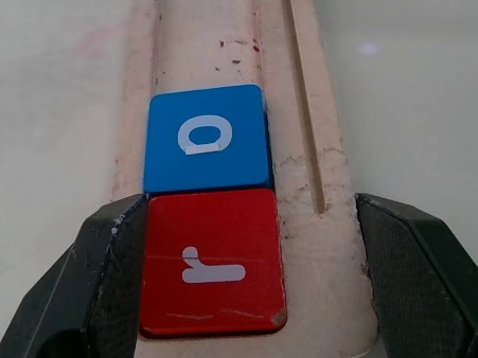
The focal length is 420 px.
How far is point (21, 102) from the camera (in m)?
0.136
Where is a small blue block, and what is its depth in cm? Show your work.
Pixel: (206, 143)
Edges: (146, 143), (265, 134)
Size in pixels = sqrt((265 - 146)^2 + (143 - 134)^2) = 119 px
Physical size: about 3.2 cm
Depth = focal length * physical size / size in pixels = 420 * 3.2 / 119 = 11.3 cm
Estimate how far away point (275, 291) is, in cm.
9.1
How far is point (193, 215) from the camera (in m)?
0.102
